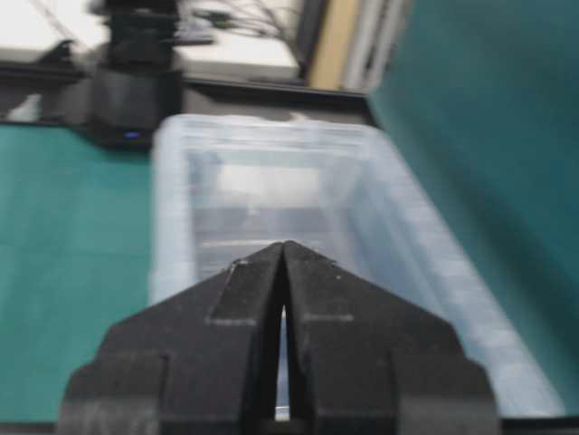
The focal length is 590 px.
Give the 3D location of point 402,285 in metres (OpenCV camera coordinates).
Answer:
(0.085, 0.043, 0.428)

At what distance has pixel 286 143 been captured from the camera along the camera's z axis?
48.2 centimetres

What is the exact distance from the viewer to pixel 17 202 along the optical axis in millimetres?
623

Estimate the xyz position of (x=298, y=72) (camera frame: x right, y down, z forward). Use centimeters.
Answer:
(2.4, -29.5, 113.0)

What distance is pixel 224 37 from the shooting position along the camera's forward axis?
3.873 feet

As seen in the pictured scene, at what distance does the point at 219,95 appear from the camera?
3.016 feet

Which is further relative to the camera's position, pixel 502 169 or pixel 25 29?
pixel 25 29

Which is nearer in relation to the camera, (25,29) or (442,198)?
(442,198)

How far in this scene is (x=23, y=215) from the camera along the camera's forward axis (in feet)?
1.995

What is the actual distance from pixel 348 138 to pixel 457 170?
0.265 m

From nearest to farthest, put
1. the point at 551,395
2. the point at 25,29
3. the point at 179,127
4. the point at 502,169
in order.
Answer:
1. the point at 551,395
2. the point at 179,127
3. the point at 502,169
4. the point at 25,29

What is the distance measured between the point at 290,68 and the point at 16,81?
489 millimetres

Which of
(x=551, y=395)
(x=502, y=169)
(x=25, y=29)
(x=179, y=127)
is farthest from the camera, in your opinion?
(x=25, y=29)

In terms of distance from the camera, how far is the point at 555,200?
0.540 meters

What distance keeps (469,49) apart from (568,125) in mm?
215

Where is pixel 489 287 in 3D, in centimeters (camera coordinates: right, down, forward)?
(21.2, 6.4, 60.9)

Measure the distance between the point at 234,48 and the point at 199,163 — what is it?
2.415 feet

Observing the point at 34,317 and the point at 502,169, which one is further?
the point at 502,169

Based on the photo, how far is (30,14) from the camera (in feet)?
3.586

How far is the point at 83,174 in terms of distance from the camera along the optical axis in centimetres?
68.3

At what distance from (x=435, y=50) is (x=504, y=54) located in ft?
0.537

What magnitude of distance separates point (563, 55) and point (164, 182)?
1.268ft

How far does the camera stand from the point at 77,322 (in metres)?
0.502
